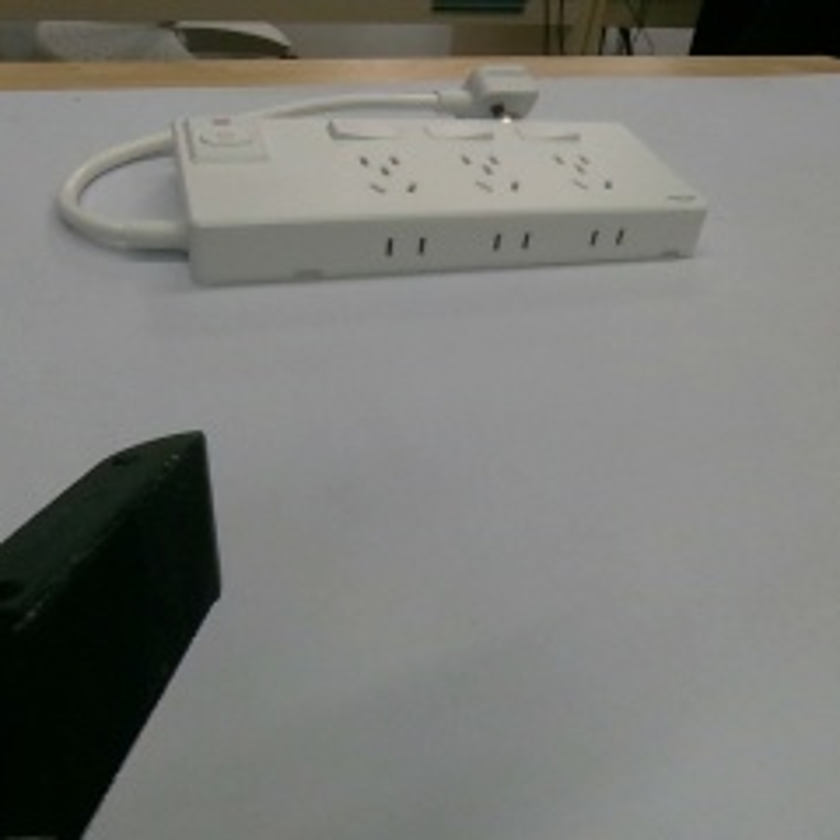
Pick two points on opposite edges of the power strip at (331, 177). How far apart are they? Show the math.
Real span: about 25.6 cm
Edges: (60, 194), (658, 158)
Span in the image = sqrt((658 - 60)^2 + (194 - 158)^2) = 599 px
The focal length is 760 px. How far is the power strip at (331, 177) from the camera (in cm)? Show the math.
Distance = focal length * real span / span in the image = 760 * 25.6 / 599 = 32.5 cm
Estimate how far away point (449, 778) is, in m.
0.16
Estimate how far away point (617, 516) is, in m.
0.22
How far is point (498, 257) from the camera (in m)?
0.31
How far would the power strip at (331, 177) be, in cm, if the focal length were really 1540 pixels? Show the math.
Distance = focal length * real span / span in the image = 1540 * 25.6 / 599 = 65.8 cm
